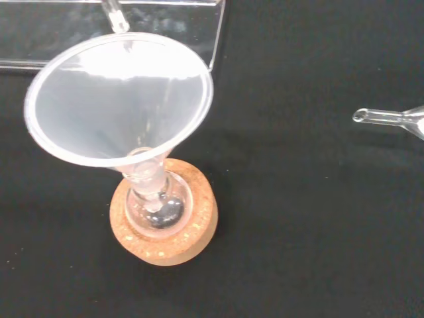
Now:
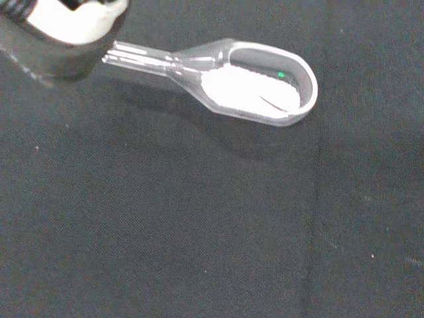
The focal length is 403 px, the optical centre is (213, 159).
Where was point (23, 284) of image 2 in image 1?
[348, 257]
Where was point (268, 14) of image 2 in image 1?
out of view
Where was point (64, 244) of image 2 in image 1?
[364, 233]
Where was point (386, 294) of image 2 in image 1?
out of view
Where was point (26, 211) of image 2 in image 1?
[334, 216]
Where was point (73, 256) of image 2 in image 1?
[371, 240]
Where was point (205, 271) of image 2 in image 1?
out of view
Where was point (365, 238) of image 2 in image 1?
out of view
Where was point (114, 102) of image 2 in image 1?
[363, 146]
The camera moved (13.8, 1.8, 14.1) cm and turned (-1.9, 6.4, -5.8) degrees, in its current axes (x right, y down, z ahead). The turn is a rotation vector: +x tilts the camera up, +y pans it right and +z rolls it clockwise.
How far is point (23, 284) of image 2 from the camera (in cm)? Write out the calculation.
In image 1: (348, 257)
Lens distortion: small
Corrected for the turn = (348, 257) rotated by (1.9, -6.4, 5.8) degrees = (289, 251)
Disparity in x = 289 - 23 = 266 px
Pixels from centre = 289 - 213 = 76 px
Depth = (focal length * move right - pixels from centre * move ahead) / disparity = (403 * 13.8 - 76 * 14.1) / 266 = (5561.4 - 1071.6) / 266 = 4489.8 / 266 = 16.9 cm
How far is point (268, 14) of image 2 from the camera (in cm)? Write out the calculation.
In image 1: out of view, so can't triangulate
Depth ≈ 23.4 cm
